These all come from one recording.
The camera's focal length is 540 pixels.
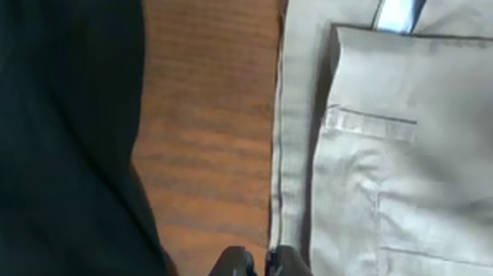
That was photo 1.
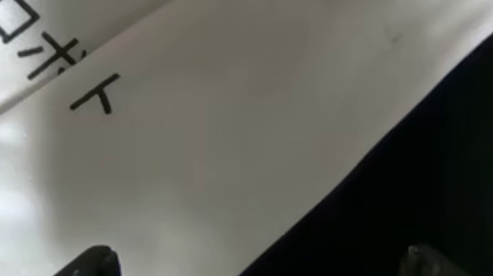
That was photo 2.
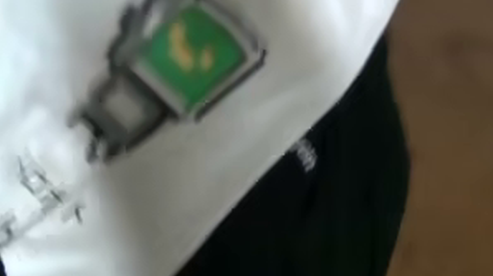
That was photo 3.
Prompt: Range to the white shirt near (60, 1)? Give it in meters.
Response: 0.330

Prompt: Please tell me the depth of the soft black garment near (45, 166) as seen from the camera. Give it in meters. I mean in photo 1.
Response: 0.238

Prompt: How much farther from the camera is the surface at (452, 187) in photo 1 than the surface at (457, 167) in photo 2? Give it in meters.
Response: 0.101

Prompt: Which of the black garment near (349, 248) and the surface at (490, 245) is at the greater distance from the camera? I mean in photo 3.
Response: surface at (490, 245)

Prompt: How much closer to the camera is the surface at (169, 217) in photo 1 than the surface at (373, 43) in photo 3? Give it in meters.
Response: 0.127

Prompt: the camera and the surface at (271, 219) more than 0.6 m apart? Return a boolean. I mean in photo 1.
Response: False

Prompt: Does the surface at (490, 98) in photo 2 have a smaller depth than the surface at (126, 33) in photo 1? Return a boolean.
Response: True

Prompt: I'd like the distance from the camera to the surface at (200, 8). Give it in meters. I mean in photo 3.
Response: 0.353

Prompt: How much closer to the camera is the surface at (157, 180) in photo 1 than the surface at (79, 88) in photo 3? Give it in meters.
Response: 0.056

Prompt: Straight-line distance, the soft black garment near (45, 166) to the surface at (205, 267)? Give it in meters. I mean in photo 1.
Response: 0.087

